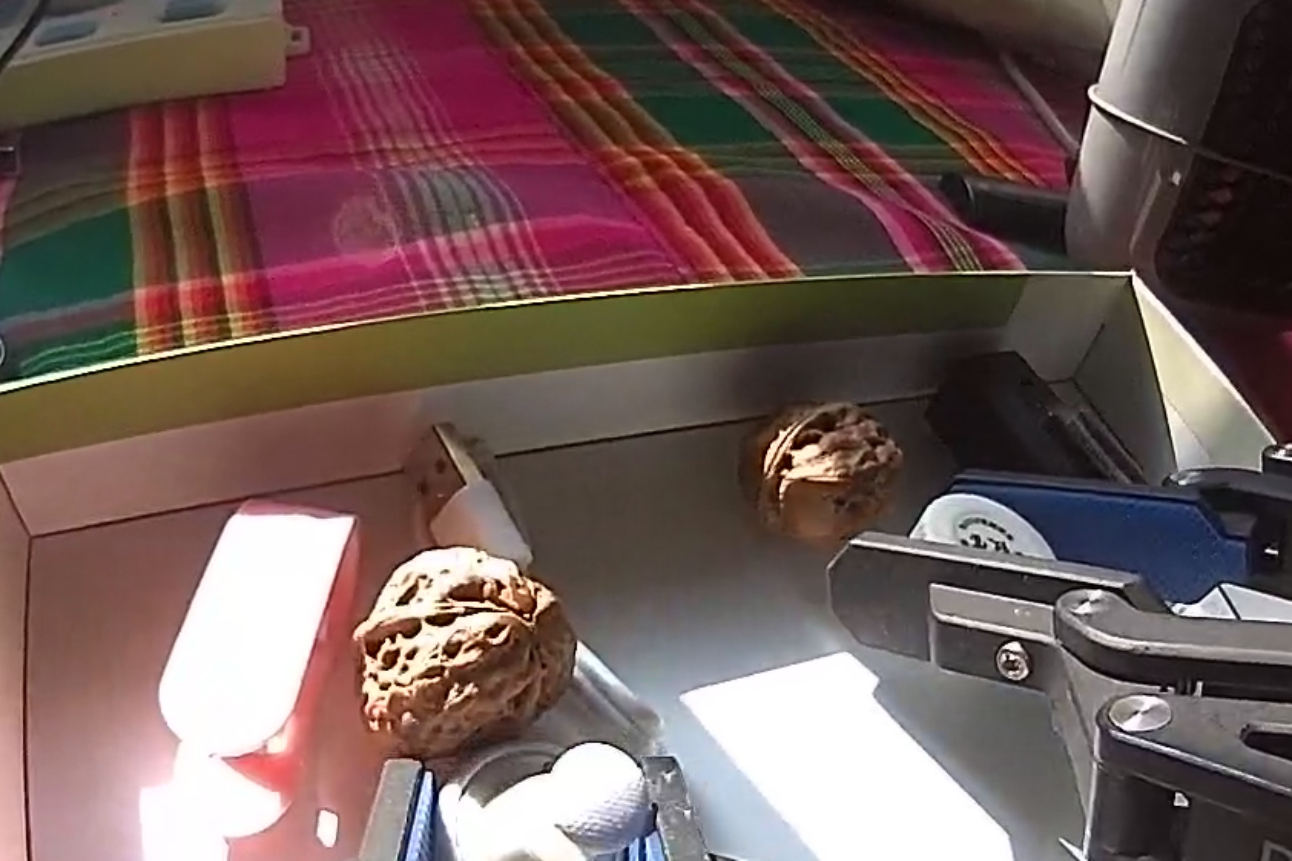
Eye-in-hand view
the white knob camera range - 10.2 centimeters
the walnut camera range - 11.6 centimeters
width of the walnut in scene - 2.8 centimeters
